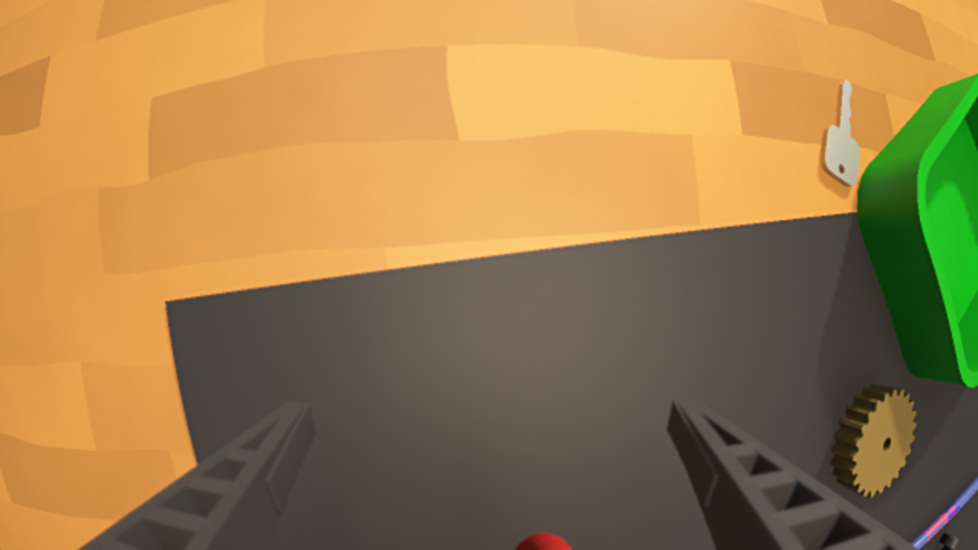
| gap fingertips the gear | 16.6cm. |
| fingertip plane to the tray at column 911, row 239 | 4.8cm. |
| vertical end effector jog to the key in wrist frame | Up by 6.0cm. |
| the key along-axis offset from the gripper tips | 8.3cm. |
| the pen distance to camera | 16.4cm. |
| the surface at column 492, row 439 fingertip range | 4.7cm. |
| the tray offset above or below gripper aim (wrist camera) | Up by 3.0cm. |
